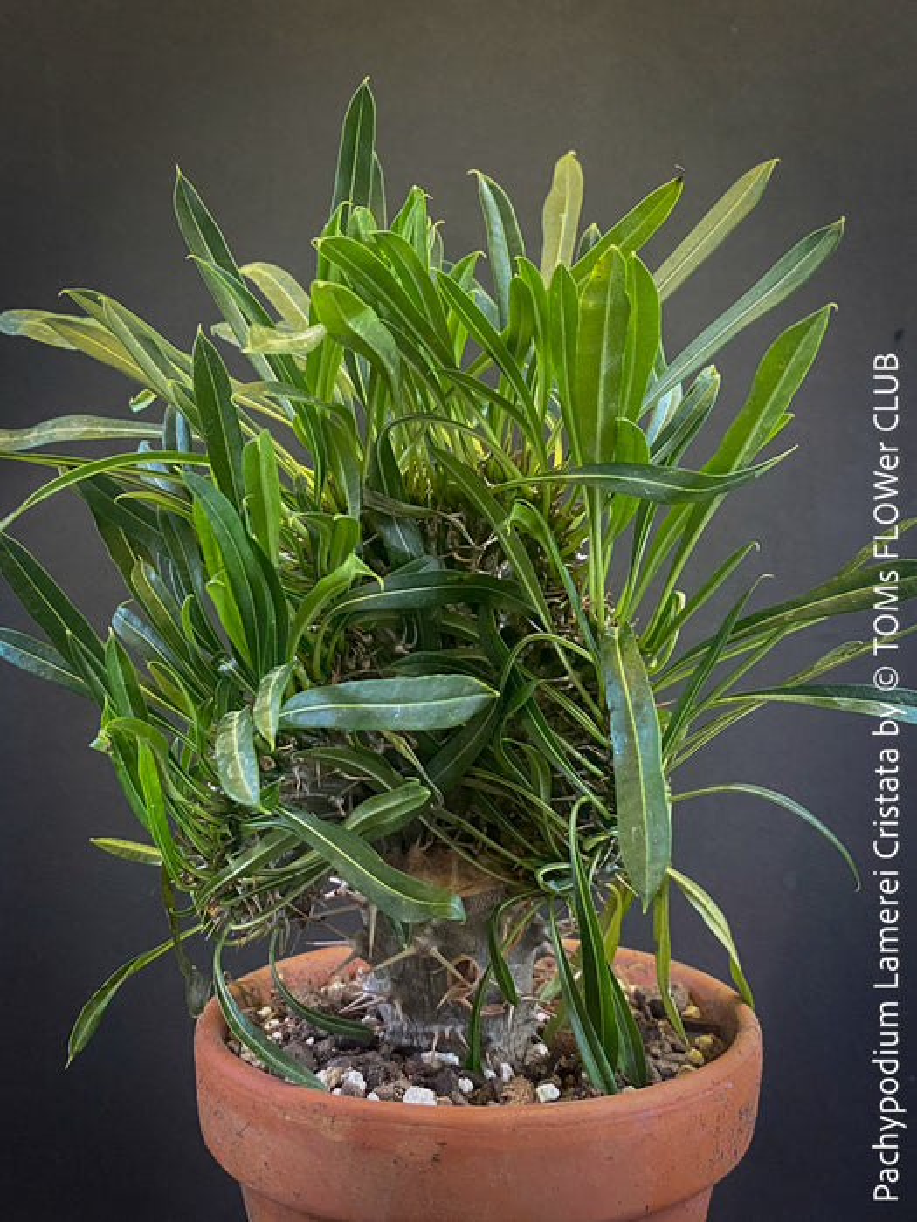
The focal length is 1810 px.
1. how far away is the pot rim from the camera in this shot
About 0.542m.
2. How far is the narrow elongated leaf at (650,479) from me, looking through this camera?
I'd say 0.537m.
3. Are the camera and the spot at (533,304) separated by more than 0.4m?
Yes
